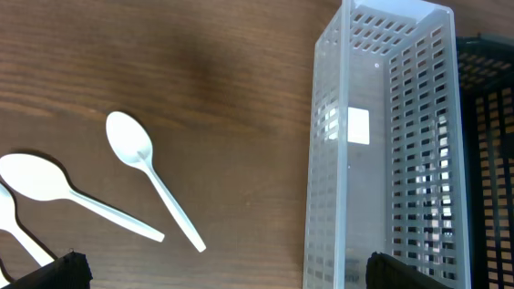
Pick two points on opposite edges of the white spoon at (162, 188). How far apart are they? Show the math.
Real size ~ 17.4 cm
Endpoints: (110, 113), (204, 248)
Apparent size = sqrt((204 - 110)**2 + (248 - 113)**2) = 165 px
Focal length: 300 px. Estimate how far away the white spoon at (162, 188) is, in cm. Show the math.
Distance = focal length * real size / apparent size = 300 * 17.4 / 165 = 31.6 cm
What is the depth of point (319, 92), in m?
0.346
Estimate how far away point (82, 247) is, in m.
0.288
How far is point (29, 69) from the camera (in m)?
0.309
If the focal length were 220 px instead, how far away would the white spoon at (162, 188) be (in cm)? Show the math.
Distance = focal length * real size / apparent size = 220 * 17.4 / 165 = 23.2 cm
